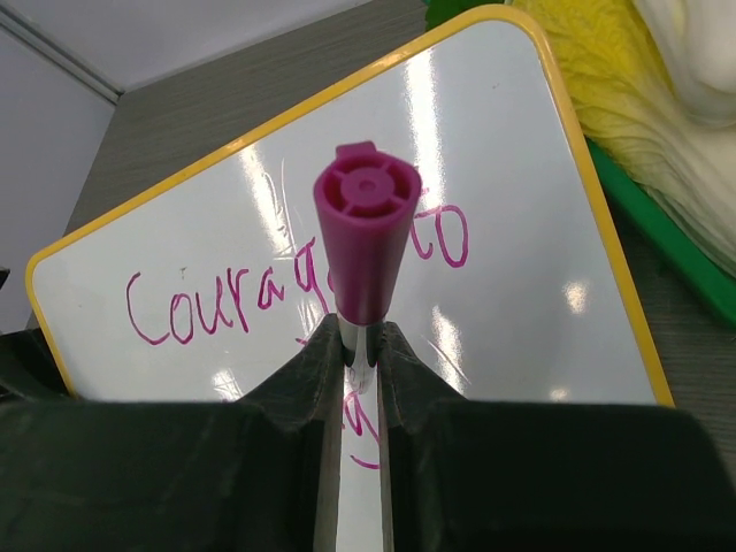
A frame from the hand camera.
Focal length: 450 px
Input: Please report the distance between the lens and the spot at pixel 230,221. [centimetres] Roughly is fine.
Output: Roughly 24 cm.
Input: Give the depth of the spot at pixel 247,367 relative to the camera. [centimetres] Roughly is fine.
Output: Roughly 25 cm.
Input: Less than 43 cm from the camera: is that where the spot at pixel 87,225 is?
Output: Yes.
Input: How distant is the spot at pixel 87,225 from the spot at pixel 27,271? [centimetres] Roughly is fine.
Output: Roughly 7 cm.
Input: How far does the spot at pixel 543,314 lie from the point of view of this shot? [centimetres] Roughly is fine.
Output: Roughly 19 cm.
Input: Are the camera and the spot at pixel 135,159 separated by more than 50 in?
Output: No.
